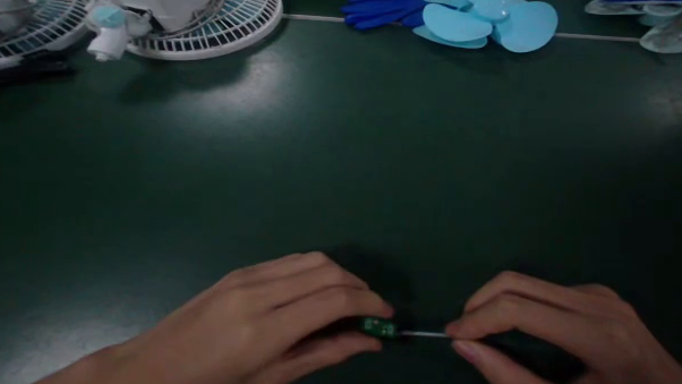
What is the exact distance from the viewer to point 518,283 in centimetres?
24.6

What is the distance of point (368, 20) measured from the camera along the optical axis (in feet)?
1.28

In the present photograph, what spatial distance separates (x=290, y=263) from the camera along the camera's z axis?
253 millimetres

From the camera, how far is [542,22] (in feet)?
1.20

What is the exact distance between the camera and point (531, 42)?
14.38 inches

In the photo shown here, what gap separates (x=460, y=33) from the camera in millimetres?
359

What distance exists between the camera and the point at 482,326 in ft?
0.79

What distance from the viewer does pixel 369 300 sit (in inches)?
9.48

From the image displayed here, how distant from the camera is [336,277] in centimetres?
24.1
